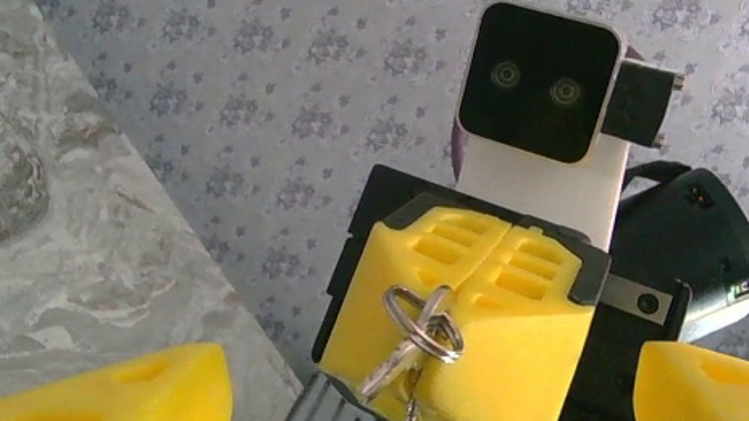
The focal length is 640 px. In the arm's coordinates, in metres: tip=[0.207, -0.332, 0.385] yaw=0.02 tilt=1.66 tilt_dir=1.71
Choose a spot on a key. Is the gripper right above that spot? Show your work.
Key: at (396, 365)
Going straight down, the gripper lands: below the picture
Offset right in the picture ≈ 0.003 m
Offset up in the picture ≈ 0.013 m
Picture right, in the arm's axes = (cos(yaw), sin(yaw)) = (cos(0.02), sin(0.02)) = (1.000, 0.020)
Picture up, in the arm's axes = (-sin(yaw), cos(yaw)) = (-0.020, 1.000)
Move = offset right · picture right + offset up · picture up = 0.003 · (1.000, 0.020) + 0.013 · (-0.020, 1.000) = (0.003, 0.013) m
New position = tip + move = (0.207, -0.332) + (0.003, 0.013) = (0.210, -0.319) m
Distance to move = √(0.003² + 0.013²) = 0.013 m
Lined up (within 0.02 m)? 0.013 < 0.02, so yes
